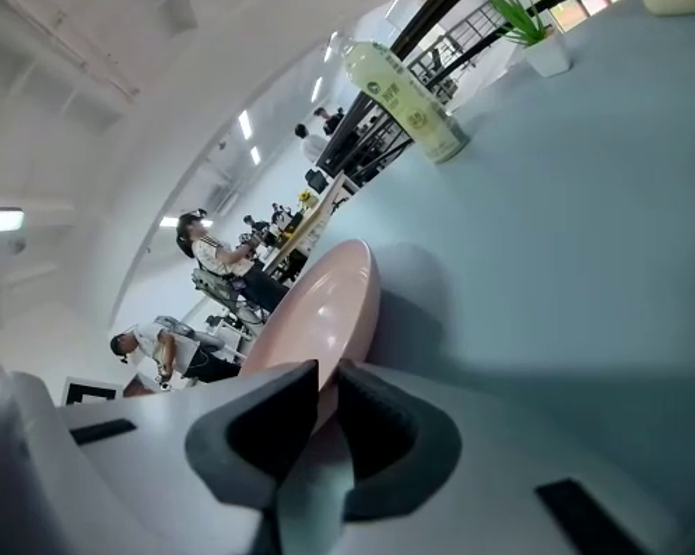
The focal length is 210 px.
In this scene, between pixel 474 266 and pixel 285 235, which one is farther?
pixel 285 235

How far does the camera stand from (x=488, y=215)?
0.147 meters

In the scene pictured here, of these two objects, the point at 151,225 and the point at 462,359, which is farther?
the point at 151,225

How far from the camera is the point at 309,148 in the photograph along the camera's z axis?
2.900 metres

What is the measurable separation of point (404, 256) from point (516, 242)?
0.108m

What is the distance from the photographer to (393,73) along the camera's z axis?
0.178m

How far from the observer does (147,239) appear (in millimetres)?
1842

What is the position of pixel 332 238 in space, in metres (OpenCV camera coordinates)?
(-0.036, -0.093, 0.498)

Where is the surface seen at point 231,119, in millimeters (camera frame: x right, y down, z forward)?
(-1276, -1752, 1777)

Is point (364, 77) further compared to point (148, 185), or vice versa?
point (148, 185)

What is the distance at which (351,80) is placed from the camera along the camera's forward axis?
202mm

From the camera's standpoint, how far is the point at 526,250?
0.353ft

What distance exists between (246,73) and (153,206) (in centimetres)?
186.9

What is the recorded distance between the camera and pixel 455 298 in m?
0.136

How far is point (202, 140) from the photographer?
67.07 inches

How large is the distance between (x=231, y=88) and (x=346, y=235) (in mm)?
2662

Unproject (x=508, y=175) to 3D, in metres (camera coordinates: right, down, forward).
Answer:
(0.139, -0.084, 0.146)

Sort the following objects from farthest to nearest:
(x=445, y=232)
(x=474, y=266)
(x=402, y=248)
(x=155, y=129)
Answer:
1. (x=155, y=129)
2. (x=402, y=248)
3. (x=445, y=232)
4. (x=474, y=266)

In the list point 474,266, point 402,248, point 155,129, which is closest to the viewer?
point 474,266

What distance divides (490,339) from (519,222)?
0.081m

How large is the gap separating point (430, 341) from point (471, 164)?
7.75 inches

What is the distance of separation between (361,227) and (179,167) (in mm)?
2508

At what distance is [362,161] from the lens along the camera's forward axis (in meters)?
2.530
